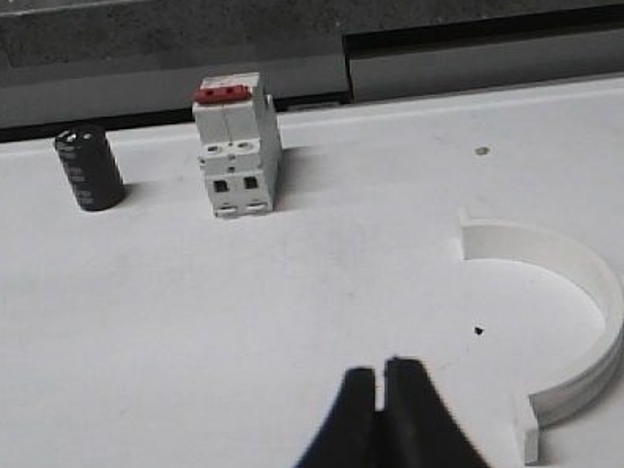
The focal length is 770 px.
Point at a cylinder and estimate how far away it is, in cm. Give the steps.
Position in the image: (81, 147)
Edges: (75, 128), (105, 208)
Size in the image = √((105 - 75)² + (208 - 128)²) = 85 px
Physical size ≈ 5.2 cm
Depth = focal length · physical size / size in the image = 770 · 5.2 / 85 = 47.1 cm
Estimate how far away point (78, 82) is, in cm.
56.6
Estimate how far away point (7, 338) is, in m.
0.394
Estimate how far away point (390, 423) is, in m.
0.094
